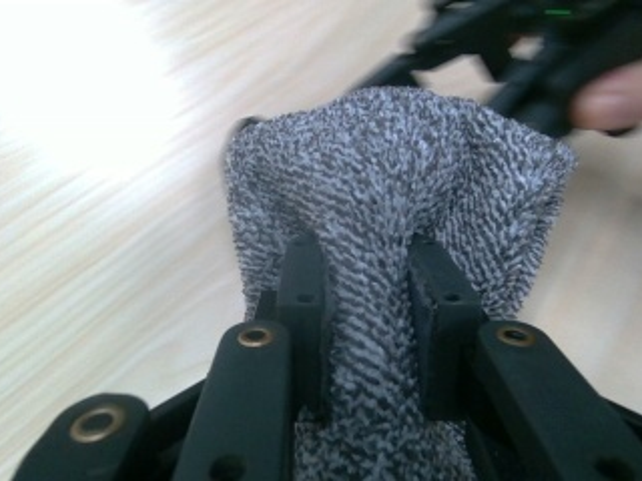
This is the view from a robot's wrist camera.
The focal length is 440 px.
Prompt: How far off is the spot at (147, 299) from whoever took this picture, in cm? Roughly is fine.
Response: Roughly 20 centimeters from the viewpoint.

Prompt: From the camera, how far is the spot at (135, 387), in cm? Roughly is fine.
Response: The camera is 18 centimeters from the spot at (135, 387).

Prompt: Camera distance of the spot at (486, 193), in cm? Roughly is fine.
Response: Close to 12 centimeters.

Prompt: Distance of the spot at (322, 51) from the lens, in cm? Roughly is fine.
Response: The depth is 31 centimeters.

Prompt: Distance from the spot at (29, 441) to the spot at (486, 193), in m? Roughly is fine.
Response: Just about 0.19 meters.

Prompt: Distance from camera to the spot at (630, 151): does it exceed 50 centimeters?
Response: no

